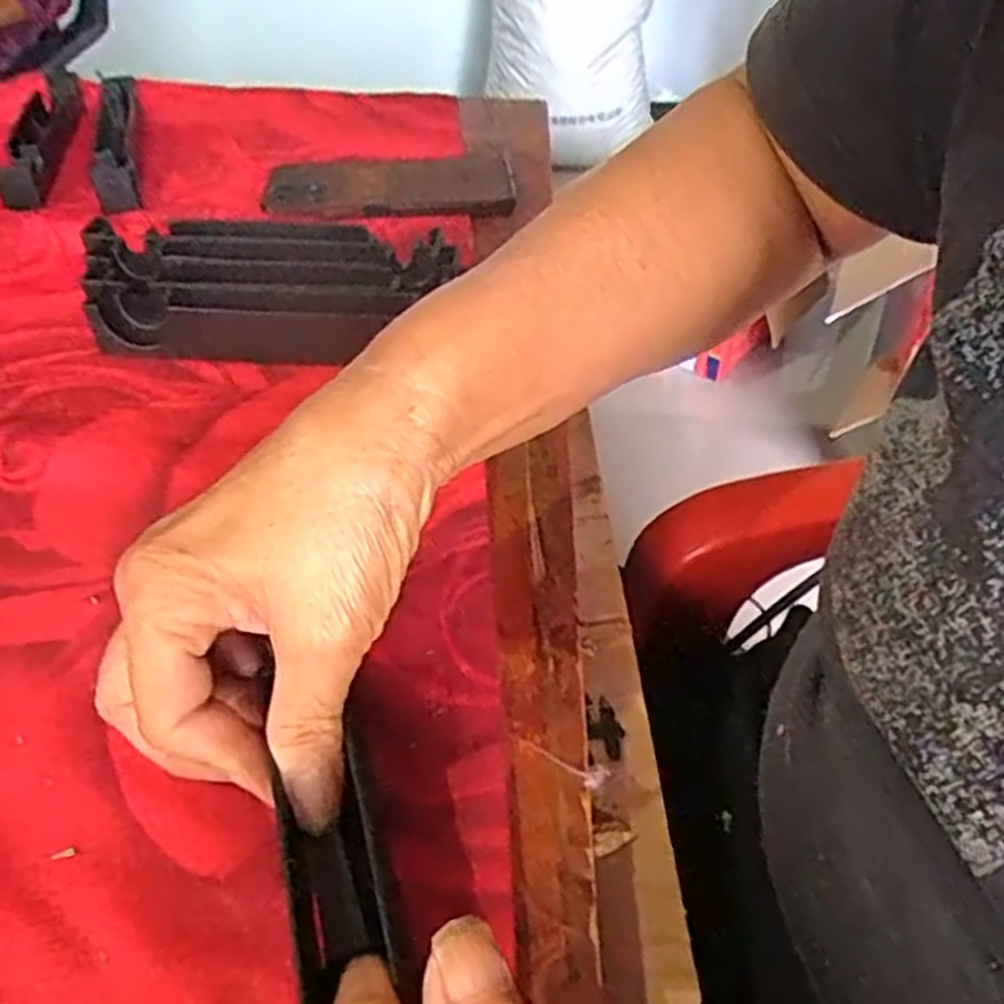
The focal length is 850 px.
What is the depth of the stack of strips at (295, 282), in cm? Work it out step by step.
Endpoints: (85, 258), (461, 270)
True span: about 20.1 cm
Span in pixels = sqrt((461 - 85)^2 + (270 - 258)^2) = 376 px
Distance from the camera = focal length * true span / span in pixels = 850 * 20.1 / 376 = 45.4 cm
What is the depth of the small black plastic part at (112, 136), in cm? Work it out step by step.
Endpoints: (112, 77), (117, 214)
True span: about 9.6 cm
Span in pixels = sqrt((117 - 112)^2 + (214 - 77)^2) = 137 px
Distance from the camera = focal length * true span / span in pixels = 850 * 9.6 / 137 = 59.6 cm
